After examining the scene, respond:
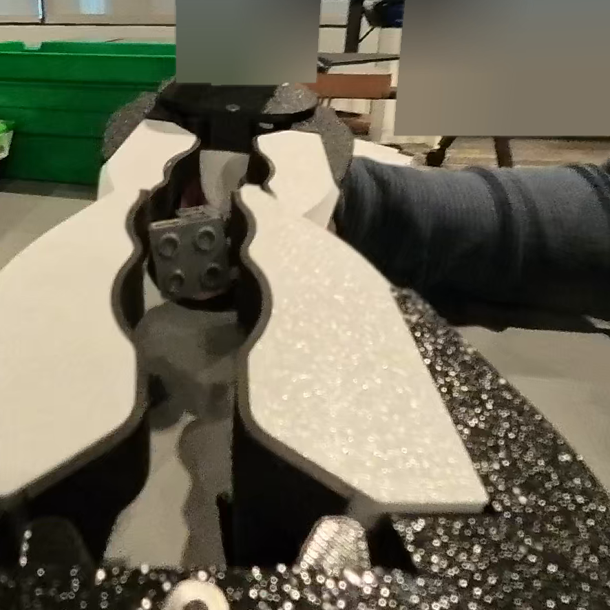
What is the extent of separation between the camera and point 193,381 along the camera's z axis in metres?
0.267

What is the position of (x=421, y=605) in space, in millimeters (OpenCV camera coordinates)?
(9, 27, 58)

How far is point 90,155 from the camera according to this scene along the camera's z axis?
497 millimetres

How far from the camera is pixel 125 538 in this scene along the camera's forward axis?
188 millimetres

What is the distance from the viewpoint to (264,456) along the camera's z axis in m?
0.074

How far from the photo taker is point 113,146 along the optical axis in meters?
0.196

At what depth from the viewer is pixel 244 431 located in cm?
7.5

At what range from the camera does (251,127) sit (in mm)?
230

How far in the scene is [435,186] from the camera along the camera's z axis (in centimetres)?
33.5

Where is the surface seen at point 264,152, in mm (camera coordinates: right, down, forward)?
(-17, -58, 204)

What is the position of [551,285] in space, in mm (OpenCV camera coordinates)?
(136, -16, 362)

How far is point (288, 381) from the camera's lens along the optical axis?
8.1 cm
